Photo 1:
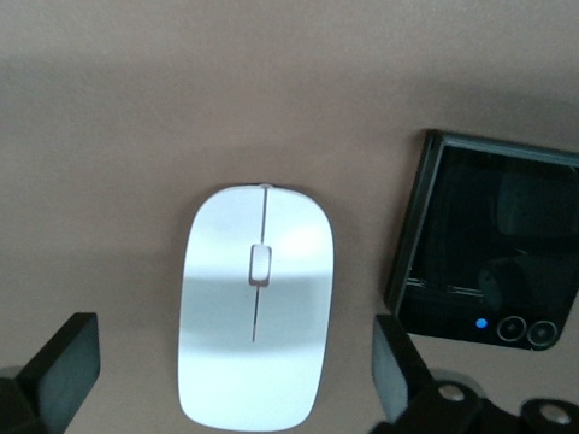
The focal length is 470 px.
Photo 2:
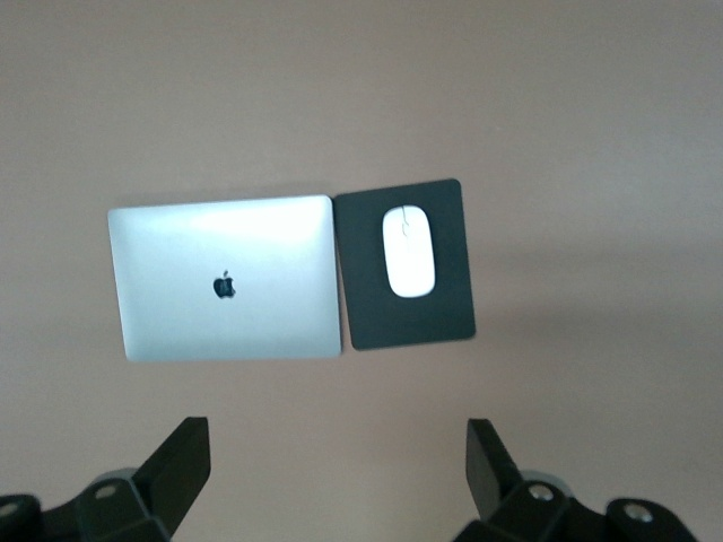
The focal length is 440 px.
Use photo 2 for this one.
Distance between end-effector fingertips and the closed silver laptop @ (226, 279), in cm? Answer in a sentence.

The fingertips are 45.0 cm from the closed silver laptop @ (226, 279).

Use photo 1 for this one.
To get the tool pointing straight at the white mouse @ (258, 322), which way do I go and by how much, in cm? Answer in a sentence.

Translate 0.8 cm right and 0.0 cm up.

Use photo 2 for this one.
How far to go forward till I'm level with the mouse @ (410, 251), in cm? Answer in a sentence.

It's 39.4 cm.

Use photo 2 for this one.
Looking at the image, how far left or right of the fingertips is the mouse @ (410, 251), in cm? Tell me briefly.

6.7 cm right.

